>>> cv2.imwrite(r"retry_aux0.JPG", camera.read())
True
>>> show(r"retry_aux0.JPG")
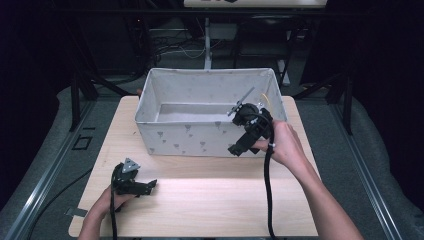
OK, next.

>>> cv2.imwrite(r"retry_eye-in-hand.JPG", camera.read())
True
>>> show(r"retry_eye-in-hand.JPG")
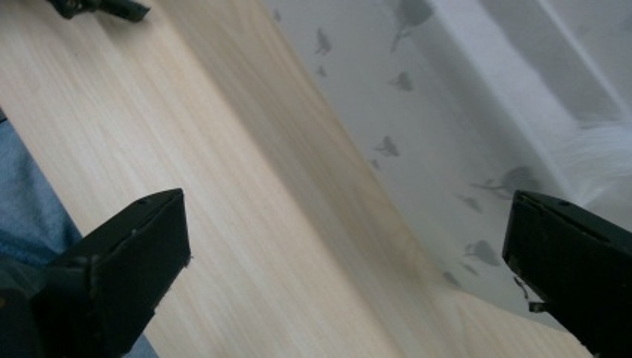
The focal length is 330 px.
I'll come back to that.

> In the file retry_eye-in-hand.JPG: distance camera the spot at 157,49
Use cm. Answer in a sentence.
The distance from the camera to the spot at 157,49 comes out to 33 centimeters.
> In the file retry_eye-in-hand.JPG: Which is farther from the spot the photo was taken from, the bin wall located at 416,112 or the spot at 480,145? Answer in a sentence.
Of the two, the bin wall located at 416,112 and the spot at 480,145, the farther is the bin wall located at 416,112.
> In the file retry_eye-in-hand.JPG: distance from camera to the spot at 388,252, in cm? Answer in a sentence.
The camera sees the spot at 388,252 at a depth of 32 centimeters.
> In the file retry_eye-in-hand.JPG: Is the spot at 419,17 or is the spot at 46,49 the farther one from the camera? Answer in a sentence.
Of the pair the spot at 419,17 and the spot at 46,49, the one farther out is the spot at 46,49.
